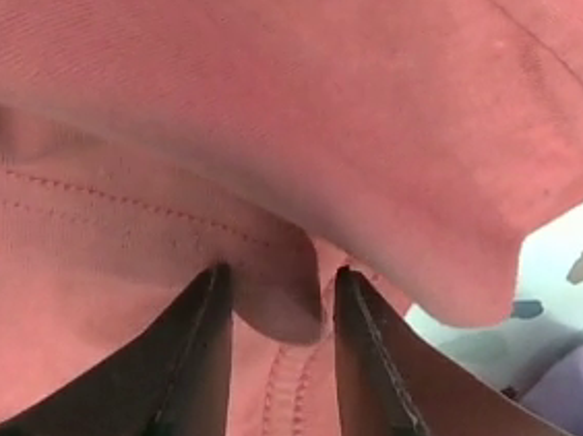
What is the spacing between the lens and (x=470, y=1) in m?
0.149

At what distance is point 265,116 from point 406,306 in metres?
0.071

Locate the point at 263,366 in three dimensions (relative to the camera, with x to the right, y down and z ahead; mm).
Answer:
(-6, 33, 184)

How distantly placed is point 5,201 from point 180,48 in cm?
4.8

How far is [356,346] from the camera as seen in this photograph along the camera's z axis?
0.107 m

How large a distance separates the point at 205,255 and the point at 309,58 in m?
0.045

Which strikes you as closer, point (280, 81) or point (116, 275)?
point (280, 81)

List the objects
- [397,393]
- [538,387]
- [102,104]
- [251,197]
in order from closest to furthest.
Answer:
[397,393]
[102,104]
[251,197]
[538,387]

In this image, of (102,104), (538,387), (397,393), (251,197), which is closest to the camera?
(397,393)

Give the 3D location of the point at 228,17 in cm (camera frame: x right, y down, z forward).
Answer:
(-1.1, -3.5, 13.9)

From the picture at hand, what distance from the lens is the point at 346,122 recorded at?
152mm

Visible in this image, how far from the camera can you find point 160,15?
132 millimetres

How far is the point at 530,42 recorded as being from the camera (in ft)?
0.506

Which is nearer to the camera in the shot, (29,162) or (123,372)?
(123,372)

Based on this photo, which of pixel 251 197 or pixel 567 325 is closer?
pixel 251 197

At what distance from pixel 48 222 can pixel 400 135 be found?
0.229ft

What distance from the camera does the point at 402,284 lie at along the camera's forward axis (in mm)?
159

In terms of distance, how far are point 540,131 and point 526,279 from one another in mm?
50

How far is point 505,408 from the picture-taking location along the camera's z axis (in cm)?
8.4

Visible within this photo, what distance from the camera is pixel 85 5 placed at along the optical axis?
125 millimetres

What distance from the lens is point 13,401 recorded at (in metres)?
0.183

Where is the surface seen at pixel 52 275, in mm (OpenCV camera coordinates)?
(-49, 12, 166)
